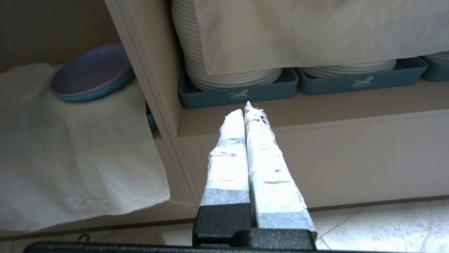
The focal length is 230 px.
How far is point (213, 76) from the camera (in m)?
0.47
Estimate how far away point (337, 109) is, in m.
0.46
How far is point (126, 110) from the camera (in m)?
0.44
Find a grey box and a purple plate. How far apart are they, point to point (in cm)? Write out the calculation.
Grey box: at (404, 76), depth ~ 47.9 cm
Purple plate: at (94, 70), depth ~ 52.3 cm
Offset in the image plane ~ 69.1 cm
Depth offset = 52.3 - 47.9 = 4.4 cm
Distance = sqrt(offset in the image plane**2 + depth offset**2) = sqrt(69.1**2 + 4.4**2) = 69.2 cm
